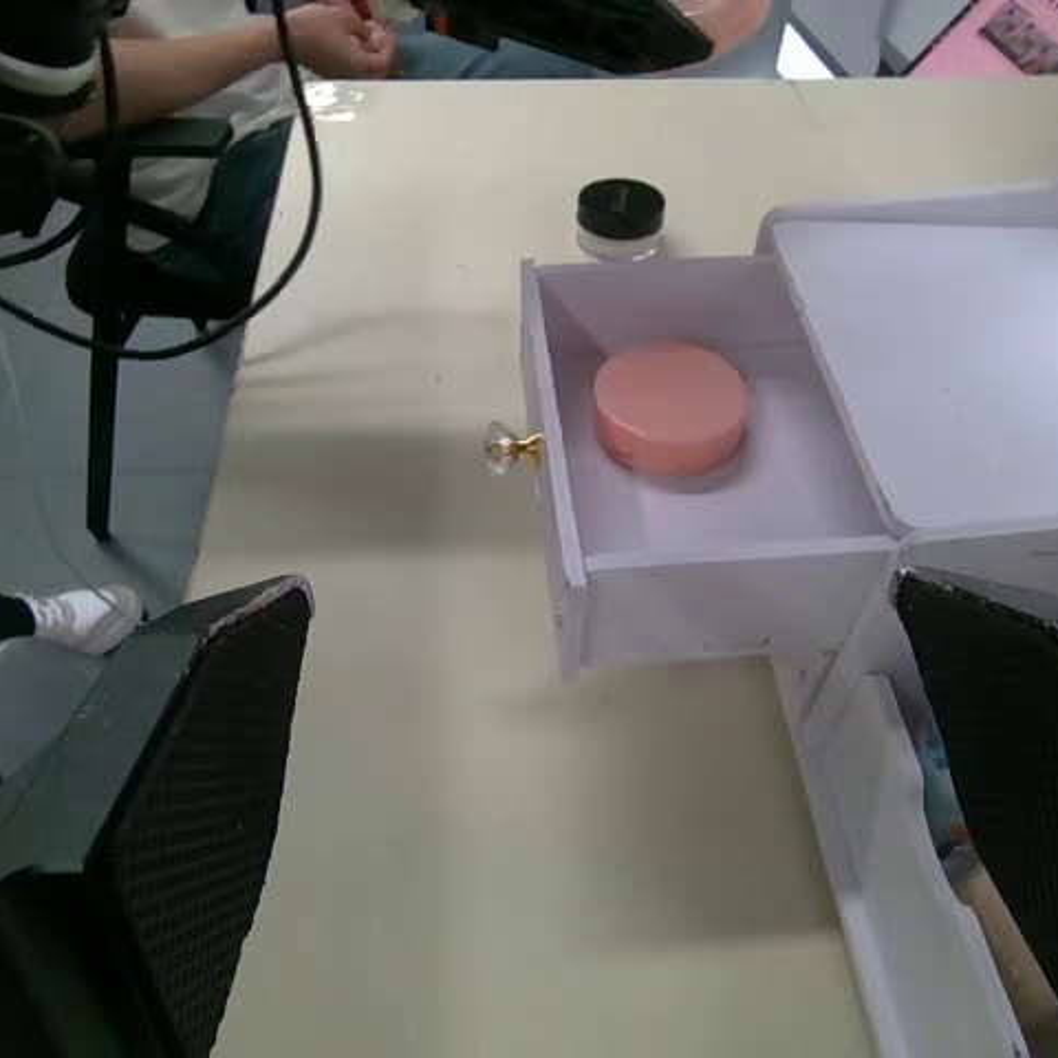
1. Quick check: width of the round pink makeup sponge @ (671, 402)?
2.0 inches
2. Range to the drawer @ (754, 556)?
8.8 inches
